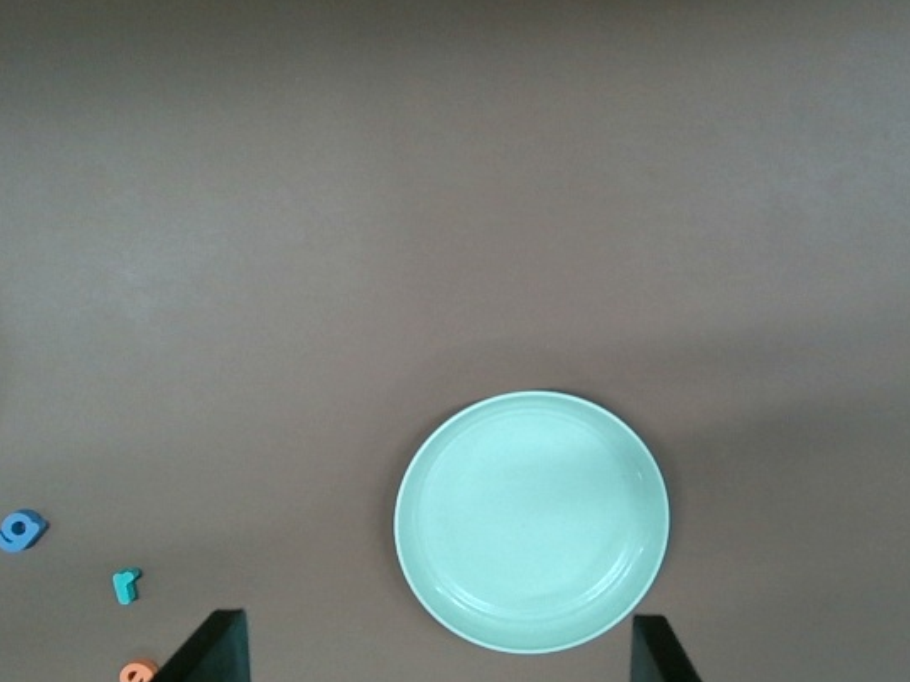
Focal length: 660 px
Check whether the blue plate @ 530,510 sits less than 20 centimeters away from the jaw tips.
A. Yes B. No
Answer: B.
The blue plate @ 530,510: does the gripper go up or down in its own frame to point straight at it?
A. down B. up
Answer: A.
